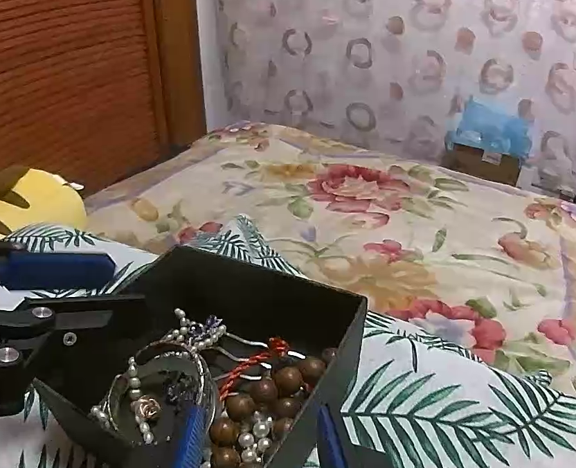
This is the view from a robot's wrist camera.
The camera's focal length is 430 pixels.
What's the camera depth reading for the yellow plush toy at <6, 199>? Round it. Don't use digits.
twenty-five inches
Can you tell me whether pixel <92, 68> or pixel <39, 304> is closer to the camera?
pixel <39, 304>
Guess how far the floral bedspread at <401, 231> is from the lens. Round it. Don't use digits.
thirty-eight inches
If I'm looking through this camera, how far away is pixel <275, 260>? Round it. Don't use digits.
thirty-one inches
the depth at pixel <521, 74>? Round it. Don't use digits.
sixty-three inches
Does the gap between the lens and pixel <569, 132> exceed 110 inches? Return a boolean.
false
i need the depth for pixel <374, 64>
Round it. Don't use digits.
seventy-four inches
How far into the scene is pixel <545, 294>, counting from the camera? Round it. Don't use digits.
twenty-nine inches
